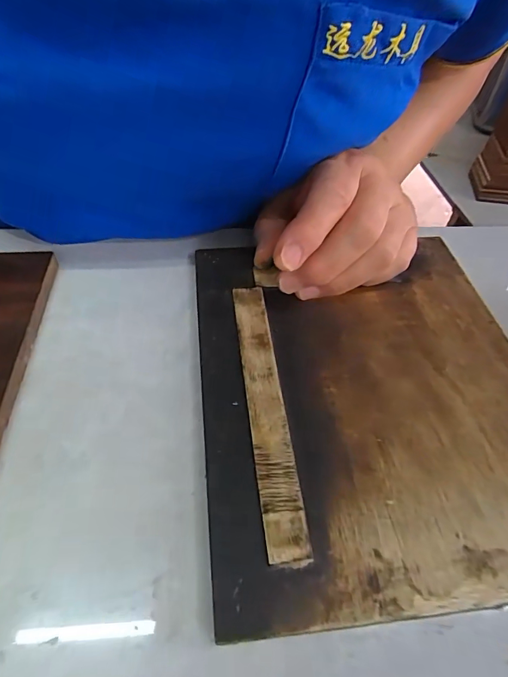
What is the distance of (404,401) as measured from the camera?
0.612 ft

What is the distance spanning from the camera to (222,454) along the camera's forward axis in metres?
0.17

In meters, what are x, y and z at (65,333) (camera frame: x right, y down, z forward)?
(-0.101, -0.003, 0.212)

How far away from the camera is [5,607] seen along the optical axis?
13.7 cm

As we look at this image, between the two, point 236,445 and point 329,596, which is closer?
point 329,596

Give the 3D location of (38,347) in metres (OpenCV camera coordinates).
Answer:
(-0.112, 0.005, 0.206)

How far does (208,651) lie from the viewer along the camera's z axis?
13.4cm

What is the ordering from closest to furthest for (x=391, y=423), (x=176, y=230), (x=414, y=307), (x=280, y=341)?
1. (x=391, y=423)
2. (x=280, y=341)
3. (x=414, y=307)
4. (x=176, y=230)

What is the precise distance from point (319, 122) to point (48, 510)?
20.8 cm

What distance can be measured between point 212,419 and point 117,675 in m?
0.09

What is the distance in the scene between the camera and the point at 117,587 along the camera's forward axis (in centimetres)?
14.2

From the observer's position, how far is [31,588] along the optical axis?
0.463 ft

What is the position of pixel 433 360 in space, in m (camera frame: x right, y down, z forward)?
(0.088, 0.011, 0.201)

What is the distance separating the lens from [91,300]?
0.747 feet

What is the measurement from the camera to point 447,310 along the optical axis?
225mm

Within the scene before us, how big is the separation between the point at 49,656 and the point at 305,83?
23.7 centimetres

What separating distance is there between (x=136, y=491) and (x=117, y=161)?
156mm

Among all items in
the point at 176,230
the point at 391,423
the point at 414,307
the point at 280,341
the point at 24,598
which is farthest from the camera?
the point at 176,230

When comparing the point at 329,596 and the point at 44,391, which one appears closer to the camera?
the point at 329,596

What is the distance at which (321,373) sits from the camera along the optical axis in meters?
0.20

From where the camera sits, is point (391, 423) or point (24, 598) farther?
point (391, 423)

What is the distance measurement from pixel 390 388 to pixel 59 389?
15.8cm

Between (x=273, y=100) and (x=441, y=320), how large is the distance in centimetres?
14.0
